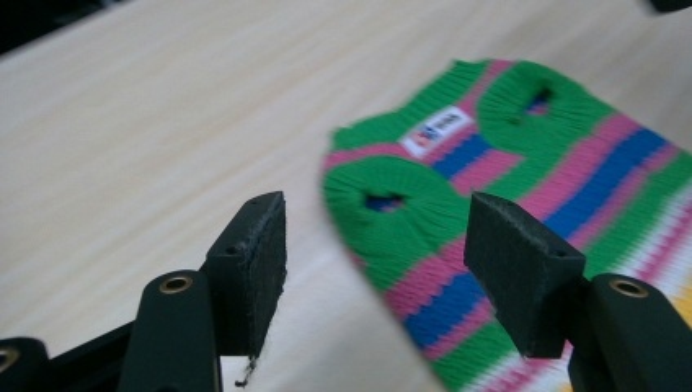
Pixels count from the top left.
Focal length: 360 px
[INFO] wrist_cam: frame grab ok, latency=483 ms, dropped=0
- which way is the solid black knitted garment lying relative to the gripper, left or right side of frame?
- The knitted garment is on the right side of the frame, but it's multicolored with stripes, not solid black.
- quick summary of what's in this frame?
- A black two-finger gripper is over a pale wood-look surface with a small striped knitted garment in green, pink, blue and white lying on it.
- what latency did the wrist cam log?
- It logged a latency of 483 ms.
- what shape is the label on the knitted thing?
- Rectangular
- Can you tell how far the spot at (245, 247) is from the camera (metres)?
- 0.071 meters.
